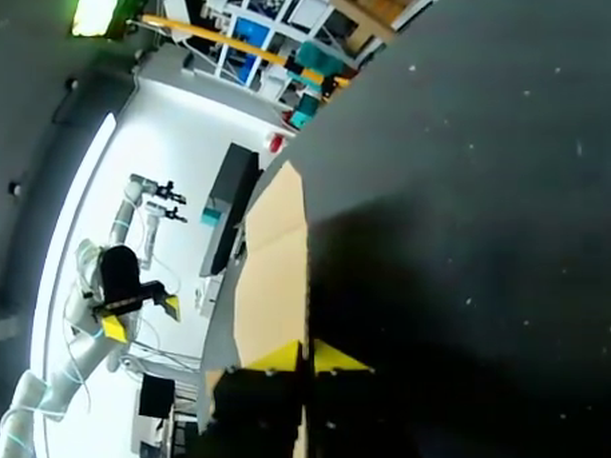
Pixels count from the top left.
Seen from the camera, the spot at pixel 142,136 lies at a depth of 2.95 metres.
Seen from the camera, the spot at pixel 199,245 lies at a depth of 3.05 metres.
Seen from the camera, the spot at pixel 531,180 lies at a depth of 0.09 metres.
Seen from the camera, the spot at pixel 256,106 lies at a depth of 3.38 metres.
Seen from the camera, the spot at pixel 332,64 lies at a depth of 2.40 metres.
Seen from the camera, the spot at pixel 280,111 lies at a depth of 3.49 metres.
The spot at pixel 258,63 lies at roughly 2.77 metres from the camera.
